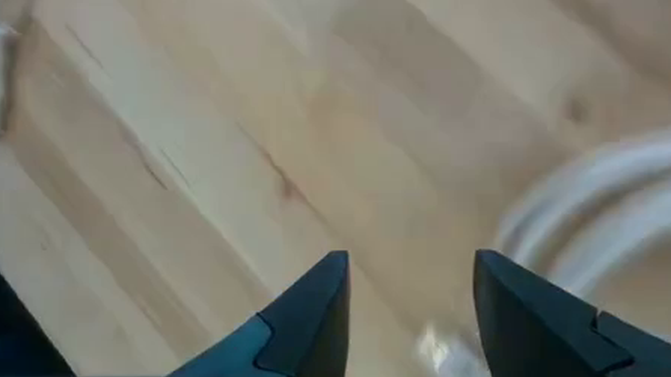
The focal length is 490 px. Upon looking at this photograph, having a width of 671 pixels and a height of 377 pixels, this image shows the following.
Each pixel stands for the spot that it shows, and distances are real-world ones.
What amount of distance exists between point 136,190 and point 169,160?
2.8cm

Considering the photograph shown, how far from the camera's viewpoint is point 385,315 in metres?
0.20

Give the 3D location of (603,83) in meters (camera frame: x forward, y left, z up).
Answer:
(0.156, -0.089, 0.035)

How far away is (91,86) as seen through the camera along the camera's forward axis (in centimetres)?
26.3

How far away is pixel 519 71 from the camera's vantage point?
0.17m

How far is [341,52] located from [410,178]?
5.8 centimetres

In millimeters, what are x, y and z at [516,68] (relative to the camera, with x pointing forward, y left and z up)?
(168, -64, 42)

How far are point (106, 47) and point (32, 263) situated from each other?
13.9 cm

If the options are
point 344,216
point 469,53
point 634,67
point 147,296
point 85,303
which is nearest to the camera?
point 634,67

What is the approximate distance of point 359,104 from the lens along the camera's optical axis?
19.7 centimetres

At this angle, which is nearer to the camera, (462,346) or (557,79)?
(557,79)

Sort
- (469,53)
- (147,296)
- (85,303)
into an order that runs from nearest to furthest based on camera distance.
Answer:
(469,53) < (147,296) < (85,303)

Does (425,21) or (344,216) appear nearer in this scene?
(425,21)

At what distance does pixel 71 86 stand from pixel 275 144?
0.13m

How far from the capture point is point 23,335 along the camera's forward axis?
0.31 meters

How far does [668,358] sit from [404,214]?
0.13m

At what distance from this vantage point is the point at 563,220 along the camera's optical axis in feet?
0.55

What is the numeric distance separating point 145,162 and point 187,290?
2.64 inches

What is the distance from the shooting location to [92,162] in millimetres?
269

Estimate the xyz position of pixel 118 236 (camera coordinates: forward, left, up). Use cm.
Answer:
(26.7, 11.3, -2.5)

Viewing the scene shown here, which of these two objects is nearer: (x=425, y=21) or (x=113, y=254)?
(x=425, y=21)

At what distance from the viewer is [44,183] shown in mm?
289

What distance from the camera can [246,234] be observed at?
0.23 m
